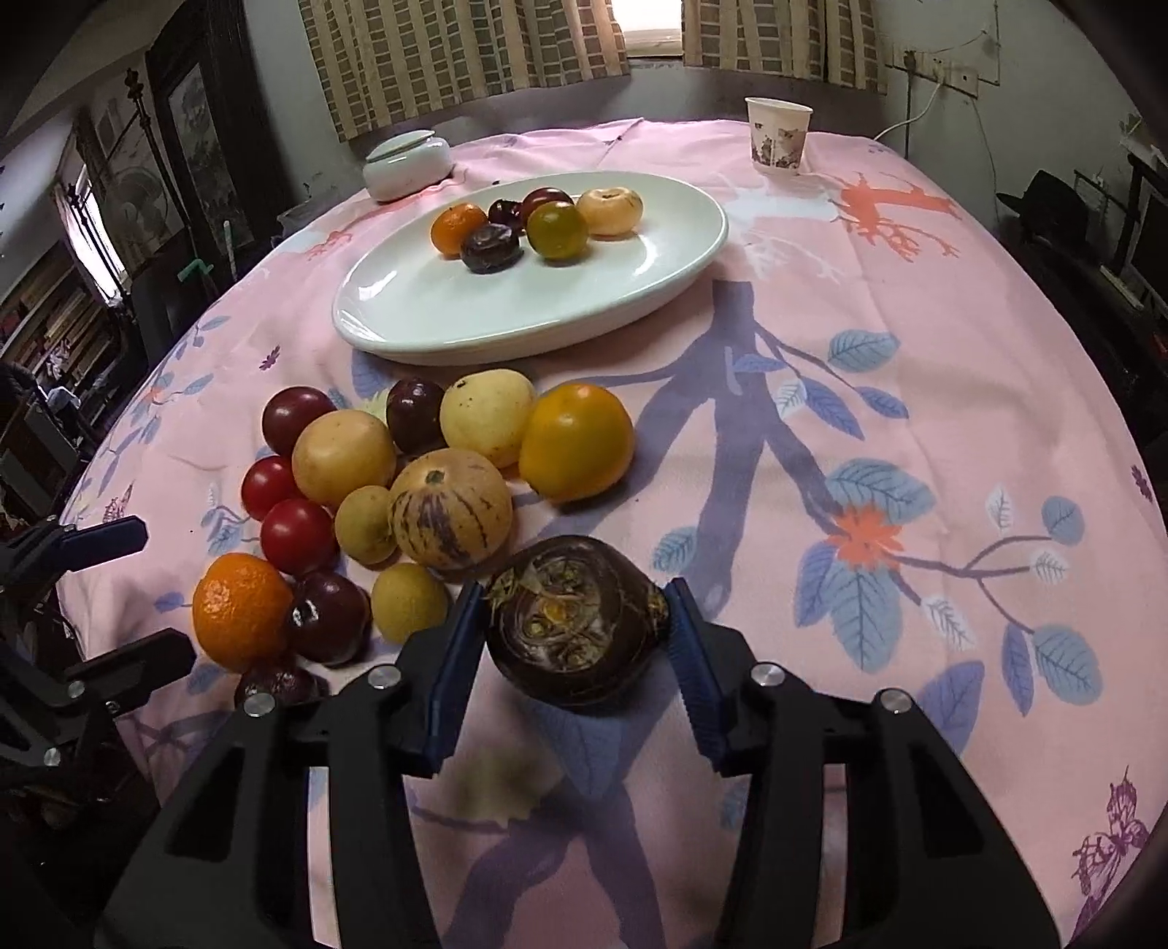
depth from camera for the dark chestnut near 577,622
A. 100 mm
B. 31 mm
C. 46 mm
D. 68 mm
A
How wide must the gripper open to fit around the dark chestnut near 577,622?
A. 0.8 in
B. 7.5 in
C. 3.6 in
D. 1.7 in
D
